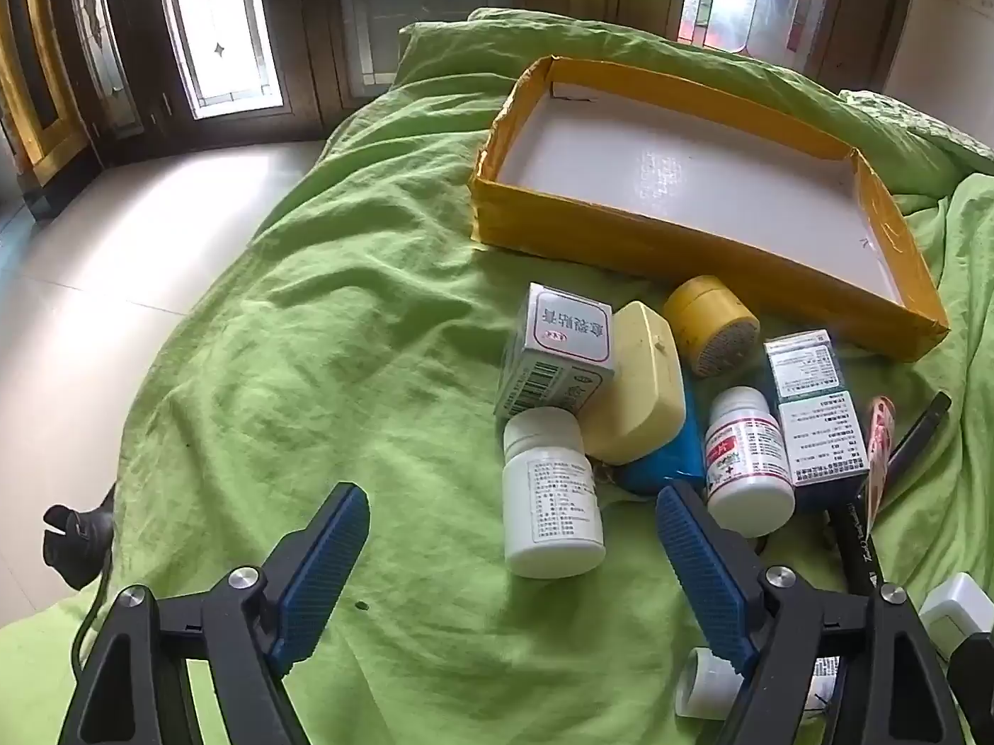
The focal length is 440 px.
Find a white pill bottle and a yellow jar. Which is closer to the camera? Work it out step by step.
White pill bottle: at (551, 501), depth ≈ 13.4 cm
Yellow jar: at (711, 324), depth ≈ 17.6 cm
Depths: 13.4 < 17.6
Answer: white pill bottle
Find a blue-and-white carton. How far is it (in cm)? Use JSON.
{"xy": [813, 409], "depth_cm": 15.0}
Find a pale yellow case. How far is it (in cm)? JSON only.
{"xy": [640, 395], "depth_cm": 15.4}
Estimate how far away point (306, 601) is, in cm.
6.9
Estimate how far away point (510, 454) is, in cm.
15.4
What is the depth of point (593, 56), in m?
0.34
